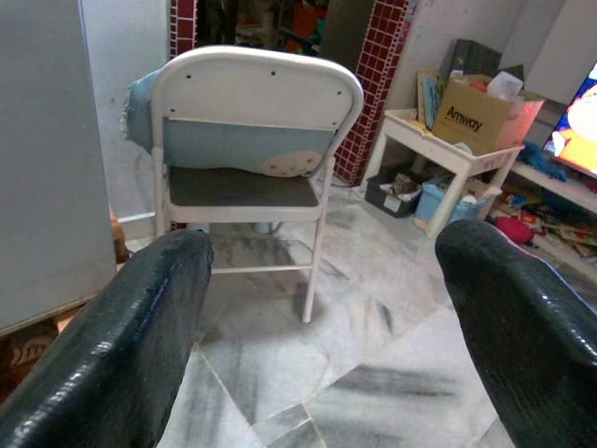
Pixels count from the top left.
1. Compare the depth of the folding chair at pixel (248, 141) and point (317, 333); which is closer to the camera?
the folding chair at pixel (248, 141)
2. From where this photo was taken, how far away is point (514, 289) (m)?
0.069 meters
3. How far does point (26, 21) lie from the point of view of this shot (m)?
0.510 meters
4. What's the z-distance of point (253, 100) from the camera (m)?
0.747 meters
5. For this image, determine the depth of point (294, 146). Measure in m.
0.910 meters
